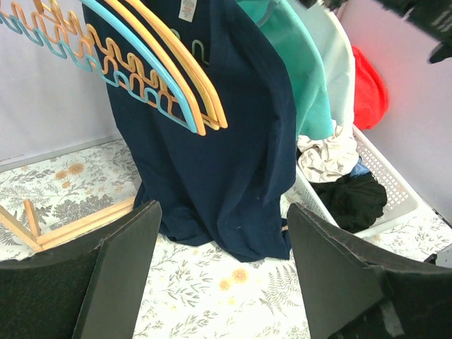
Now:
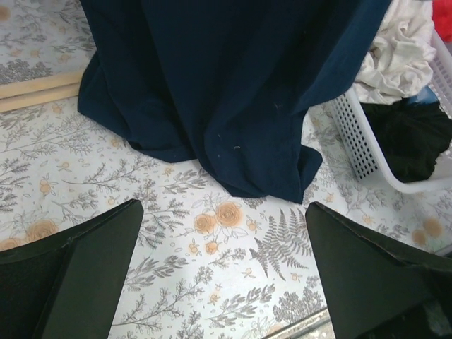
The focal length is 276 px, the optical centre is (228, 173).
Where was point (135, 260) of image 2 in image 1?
[182, 317]
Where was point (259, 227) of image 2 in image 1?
[263, 281]
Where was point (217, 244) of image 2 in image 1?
[236, 298]
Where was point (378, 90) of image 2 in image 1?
[325, 172]
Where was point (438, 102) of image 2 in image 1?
[370, 172]
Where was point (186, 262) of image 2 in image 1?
[216, 313]
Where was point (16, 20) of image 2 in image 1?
[88, 170]
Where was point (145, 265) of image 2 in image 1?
[190, 320]
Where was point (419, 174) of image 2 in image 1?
[359, 226]
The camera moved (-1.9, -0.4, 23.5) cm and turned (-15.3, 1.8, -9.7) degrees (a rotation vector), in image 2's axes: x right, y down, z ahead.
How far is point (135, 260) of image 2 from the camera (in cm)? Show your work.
Match in image 1: (182, 317)
Lens distortion: small
Without the rotation = (182, 317) rotated by (15.3, -1.8, 9.7) degrees = (162, 225)
Parallax in y = 225 - 260 = -35 px
Pixels from centre = 225 - 173 = 52 px
Depth = (focal length * move down - pixels from centre * move ahead) / parallax = (276 * (-0.4) - 52 * 23.5) / (-35) = (-110.4 - 1222) / (-35) = -1332.4 / (-35) = 38.1 cm
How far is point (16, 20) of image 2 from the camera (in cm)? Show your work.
Match in image 1: (88, 170)
Lens distortion: small
Without the rotation = (88, 170) rotated by (15.3, -1.8, 9.7) degrees = (78, 67)
Parallax in x = 78 - 16 = 62 px
Pixels from centre = 78 - 228 = -150 px
Depth = (focal length * move right - pixels from centre * move ahead) / parallax = (276 * (-1.9) - (-150) * 23.5) / 62 = (-524.4 - (-3525)) / 62 = 3000.6 / 62 = 48.4 cm
